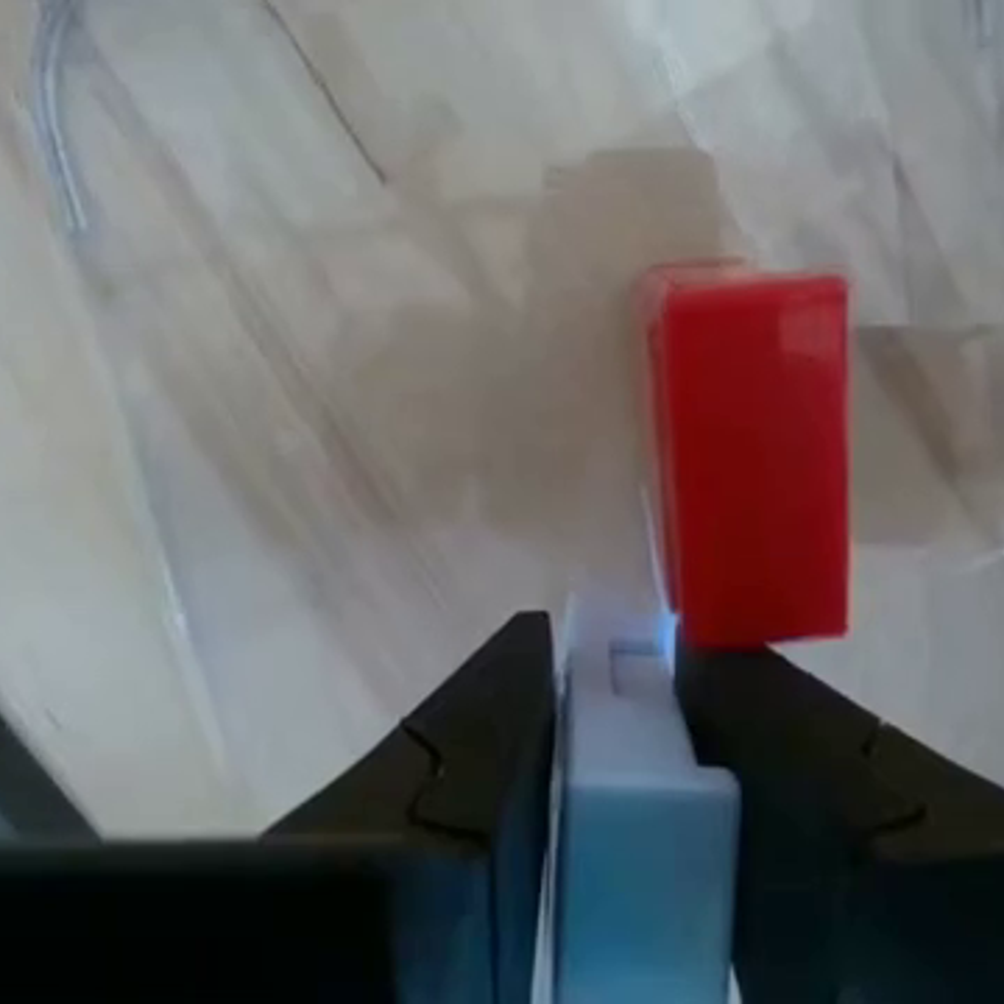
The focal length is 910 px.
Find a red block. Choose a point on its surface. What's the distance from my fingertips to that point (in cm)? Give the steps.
Where the fingertips would meet: pixel (626, 651), depth ~ 10.9 cm
Red block: pixel (743, 324), depth ~ 8.1 cm
Ahead = object depth - fingertip depth = 8.1 - 10.9 = -2.8 cm
Right of the fingertips ~ 0.8 cm
Down from the fingertips ~ -3.4 cm
Distance = sqrt(ahead**2 + right**2 + down**2) = sqrt((-2.8)**2 + 0.8**2 + (-3.4)**2) = 4.5 cm
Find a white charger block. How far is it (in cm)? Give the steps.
Pixel: (648, 807)
Edges: (563, 805), (738, 813)
Apparent size = sqrt((738 - 563)**2 + (813 - 805)**2) = 175 px
Actual size ~ 1.5 cm
Distance from the camera = focal length * actual size / apparent size = 910 * 1.5 / 175 = 7.8 cm
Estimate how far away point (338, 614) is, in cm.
16.3
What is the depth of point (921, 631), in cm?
15.5
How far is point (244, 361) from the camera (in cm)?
15.2
